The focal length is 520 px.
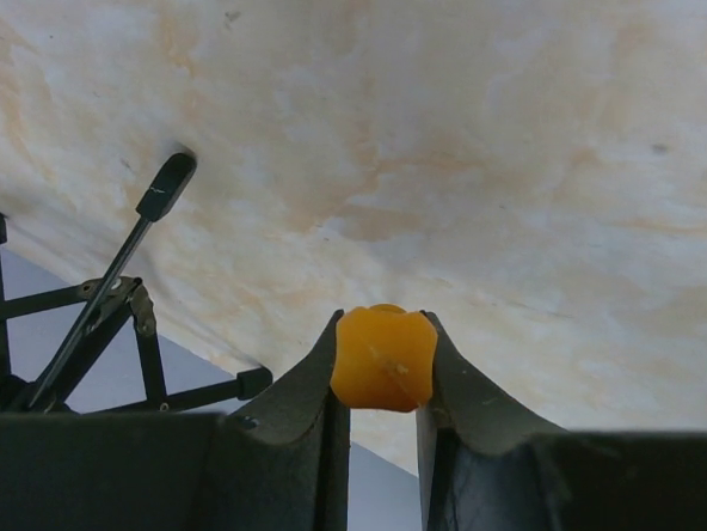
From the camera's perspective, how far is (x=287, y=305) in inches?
8.98

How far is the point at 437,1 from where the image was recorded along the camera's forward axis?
98mm

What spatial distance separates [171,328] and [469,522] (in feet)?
0.889

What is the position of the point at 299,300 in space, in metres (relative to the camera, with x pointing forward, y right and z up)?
(0.219, -0.022, -0.015)

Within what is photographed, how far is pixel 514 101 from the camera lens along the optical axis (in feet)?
0.354

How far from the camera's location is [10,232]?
0.292 m

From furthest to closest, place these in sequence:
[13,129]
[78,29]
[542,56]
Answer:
[13,129]
[78,29]
[542,56]

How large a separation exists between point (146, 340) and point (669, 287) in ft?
0.722

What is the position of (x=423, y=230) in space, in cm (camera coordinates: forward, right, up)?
(15.3, 2.1, 1.1)

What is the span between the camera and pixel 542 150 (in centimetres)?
11.4

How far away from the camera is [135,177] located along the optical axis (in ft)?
0.637

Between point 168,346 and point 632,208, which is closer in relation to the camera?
point 632,208

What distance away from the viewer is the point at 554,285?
14.8 cm

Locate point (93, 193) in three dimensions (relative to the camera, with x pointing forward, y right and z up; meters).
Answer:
(0.217, -0.106, 0.030)

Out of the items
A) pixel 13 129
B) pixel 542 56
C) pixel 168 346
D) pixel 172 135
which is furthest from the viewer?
pixel 168 346

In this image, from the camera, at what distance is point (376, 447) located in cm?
34.8

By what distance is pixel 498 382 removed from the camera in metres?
0.207

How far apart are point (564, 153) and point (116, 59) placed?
0.406ft

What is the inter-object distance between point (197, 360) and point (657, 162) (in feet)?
0.990

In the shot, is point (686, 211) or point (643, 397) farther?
point (643, 397)

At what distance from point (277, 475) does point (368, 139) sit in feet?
0.326

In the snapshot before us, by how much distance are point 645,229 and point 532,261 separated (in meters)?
0.032

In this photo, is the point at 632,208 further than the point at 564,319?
No
